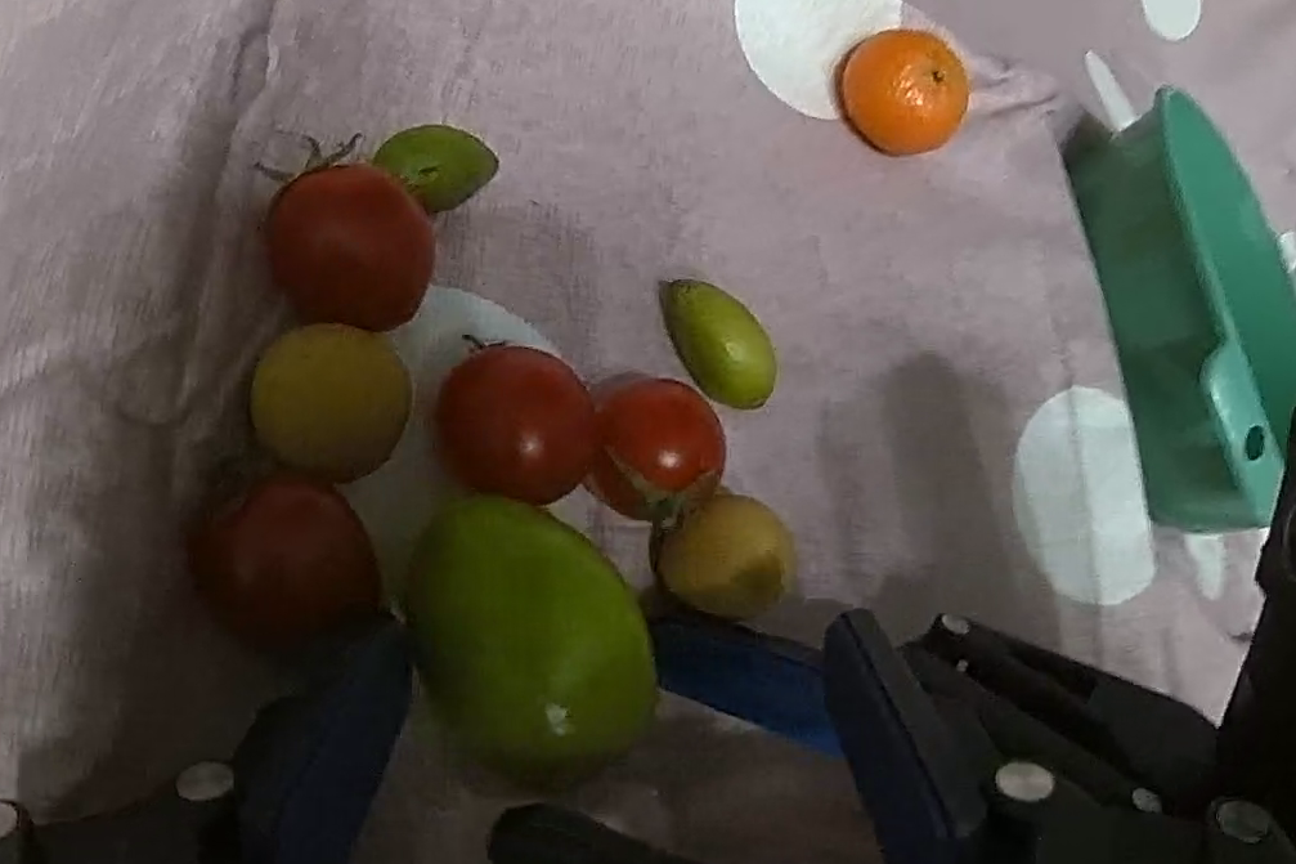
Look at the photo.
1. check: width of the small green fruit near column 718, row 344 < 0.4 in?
No.
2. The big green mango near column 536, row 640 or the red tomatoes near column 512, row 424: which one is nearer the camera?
big green mango
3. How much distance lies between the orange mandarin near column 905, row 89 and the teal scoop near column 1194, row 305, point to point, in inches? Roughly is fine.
5
